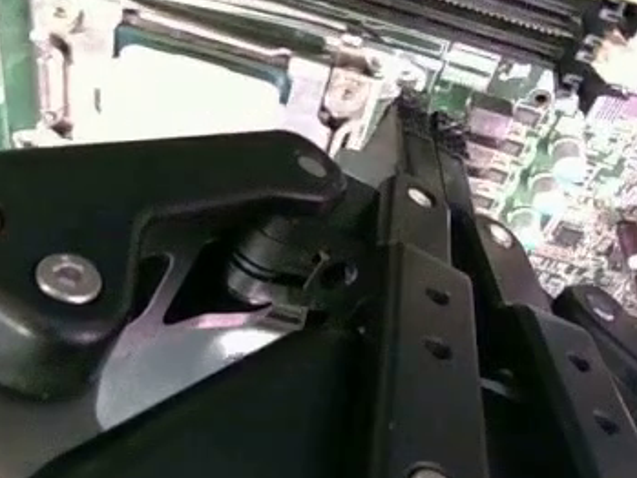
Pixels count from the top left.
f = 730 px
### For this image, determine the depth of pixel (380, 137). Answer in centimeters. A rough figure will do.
15 cm

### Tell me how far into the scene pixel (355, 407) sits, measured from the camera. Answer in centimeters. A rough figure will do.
8 cm

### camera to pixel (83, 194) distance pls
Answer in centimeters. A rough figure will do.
8 cm

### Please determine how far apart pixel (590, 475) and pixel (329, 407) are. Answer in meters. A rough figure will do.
0.03 m

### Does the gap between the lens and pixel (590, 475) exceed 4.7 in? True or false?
false

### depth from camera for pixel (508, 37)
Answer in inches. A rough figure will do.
6 in

